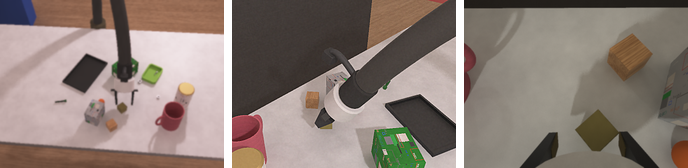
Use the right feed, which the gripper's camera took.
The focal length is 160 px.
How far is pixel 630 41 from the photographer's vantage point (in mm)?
182

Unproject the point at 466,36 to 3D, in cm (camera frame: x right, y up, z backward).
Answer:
(-16.0, 7.0, -25.0)

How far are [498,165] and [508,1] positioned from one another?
667 millimetres

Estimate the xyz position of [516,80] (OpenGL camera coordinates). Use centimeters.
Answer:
(-7.8, 0.4, -21.8)

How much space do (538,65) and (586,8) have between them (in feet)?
0.374

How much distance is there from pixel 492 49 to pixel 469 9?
90 millimetres

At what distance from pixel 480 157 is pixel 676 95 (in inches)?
8.75

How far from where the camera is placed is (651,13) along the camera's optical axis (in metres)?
0.233

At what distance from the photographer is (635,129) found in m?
0.182

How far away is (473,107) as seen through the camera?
0.696 ft

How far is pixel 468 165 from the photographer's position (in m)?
0.190

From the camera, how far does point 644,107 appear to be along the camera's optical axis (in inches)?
7.47

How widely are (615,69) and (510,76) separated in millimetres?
139

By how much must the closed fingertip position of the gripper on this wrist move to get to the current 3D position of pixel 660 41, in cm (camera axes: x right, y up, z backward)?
(10.6, 11.2, -6.2)

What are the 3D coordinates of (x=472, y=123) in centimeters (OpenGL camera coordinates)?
(-12.5, -4.8, -20.5)

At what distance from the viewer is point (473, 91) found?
22.0 centimetres

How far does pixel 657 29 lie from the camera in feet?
0.732

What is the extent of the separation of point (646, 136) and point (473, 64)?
21.8 centimetres

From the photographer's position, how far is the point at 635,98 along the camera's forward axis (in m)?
0.194
